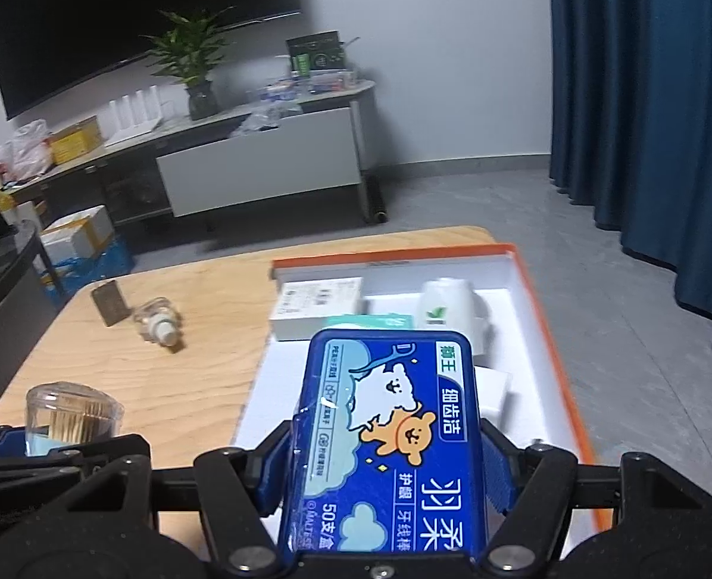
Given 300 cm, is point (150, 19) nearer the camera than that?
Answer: yes
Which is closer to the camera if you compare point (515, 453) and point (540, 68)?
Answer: point (515, 453)
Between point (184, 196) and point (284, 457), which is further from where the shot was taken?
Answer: point (184, 196)
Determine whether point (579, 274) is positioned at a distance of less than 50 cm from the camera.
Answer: no
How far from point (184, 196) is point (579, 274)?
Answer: around 122.7 cm
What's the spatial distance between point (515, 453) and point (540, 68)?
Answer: around 184.5 cm
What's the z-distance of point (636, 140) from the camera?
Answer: around 102.2 cm
